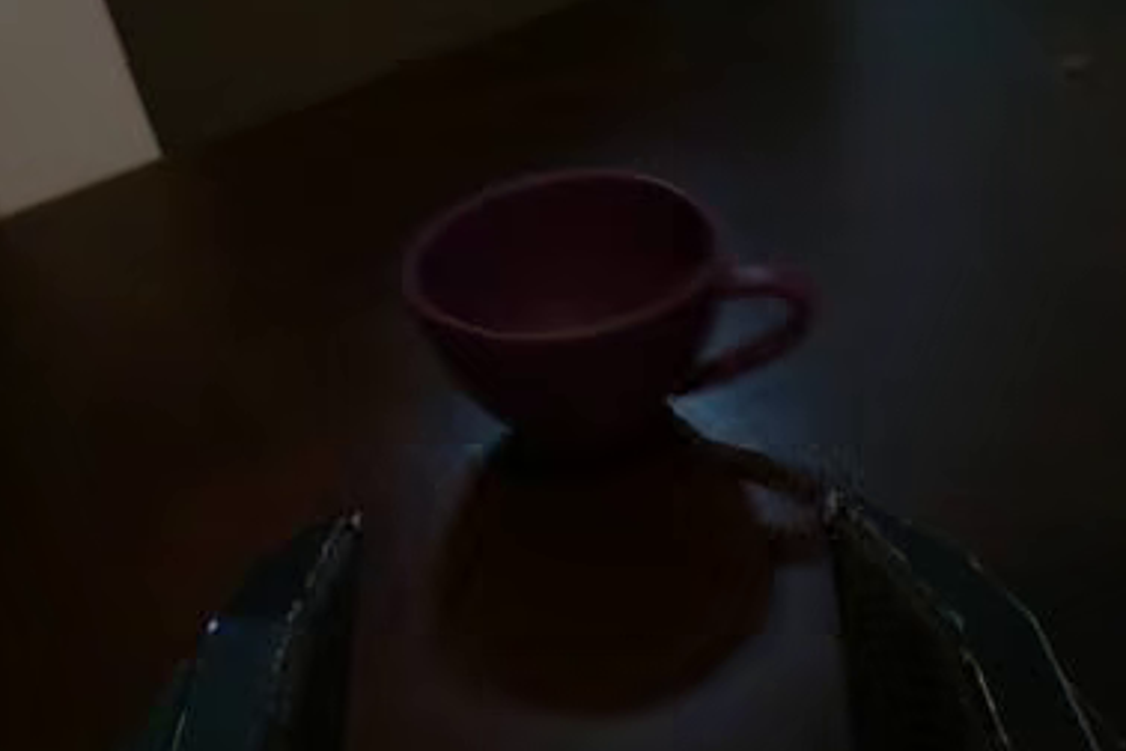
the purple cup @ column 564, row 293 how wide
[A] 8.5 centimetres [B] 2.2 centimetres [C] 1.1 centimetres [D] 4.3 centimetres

A

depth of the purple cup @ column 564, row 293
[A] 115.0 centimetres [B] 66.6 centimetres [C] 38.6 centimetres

C

